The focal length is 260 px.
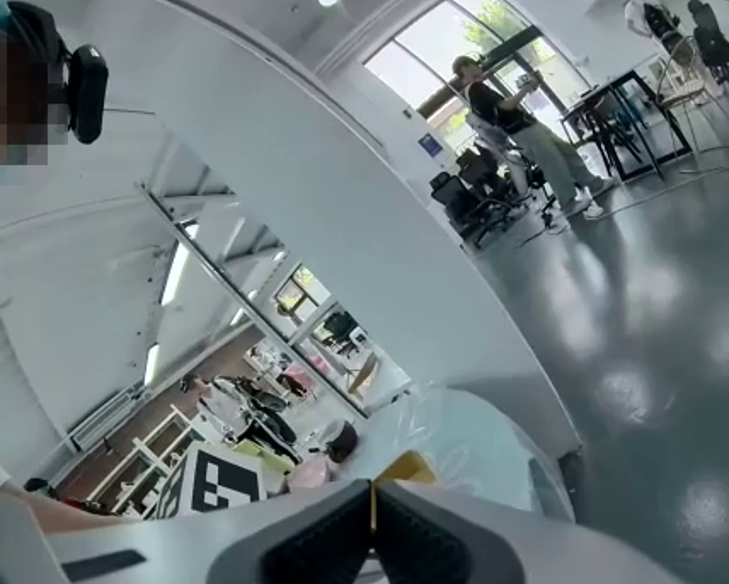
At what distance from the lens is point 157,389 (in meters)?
3.746

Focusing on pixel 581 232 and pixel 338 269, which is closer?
pixel 338 269

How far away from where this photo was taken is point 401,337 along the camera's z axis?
0.527 m

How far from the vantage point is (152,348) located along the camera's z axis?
121.00 inches

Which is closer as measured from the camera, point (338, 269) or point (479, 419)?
point (479, 419)

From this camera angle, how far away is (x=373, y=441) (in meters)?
0.504

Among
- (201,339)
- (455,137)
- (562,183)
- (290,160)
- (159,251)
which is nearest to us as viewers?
(290,160)

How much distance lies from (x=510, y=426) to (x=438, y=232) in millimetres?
331

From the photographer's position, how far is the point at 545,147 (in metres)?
1.846

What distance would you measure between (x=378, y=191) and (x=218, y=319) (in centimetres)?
493.0

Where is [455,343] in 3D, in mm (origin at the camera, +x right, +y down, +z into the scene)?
(185, 99, 496)

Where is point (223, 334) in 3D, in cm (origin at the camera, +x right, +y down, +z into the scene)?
(-269.9, 72.8, 456.0)

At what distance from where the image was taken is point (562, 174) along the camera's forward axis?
74.32 inches

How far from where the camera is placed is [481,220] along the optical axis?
3742mm

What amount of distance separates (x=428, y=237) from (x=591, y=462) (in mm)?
738

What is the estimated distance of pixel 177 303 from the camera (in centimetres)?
339.7

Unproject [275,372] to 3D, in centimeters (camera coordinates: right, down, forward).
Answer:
(-168.9, 144.8, 450.2)

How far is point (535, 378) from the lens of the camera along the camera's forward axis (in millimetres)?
466

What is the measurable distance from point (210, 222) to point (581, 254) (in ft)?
11.729

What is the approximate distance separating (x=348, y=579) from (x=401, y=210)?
47.2 cm

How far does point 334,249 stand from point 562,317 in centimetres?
129.9

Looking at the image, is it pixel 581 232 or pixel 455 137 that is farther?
pixel 455 137

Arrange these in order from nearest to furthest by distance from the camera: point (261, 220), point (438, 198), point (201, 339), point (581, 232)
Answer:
point (261, 220)
point (581, 232)
point (438, 198)
point (201, 339)
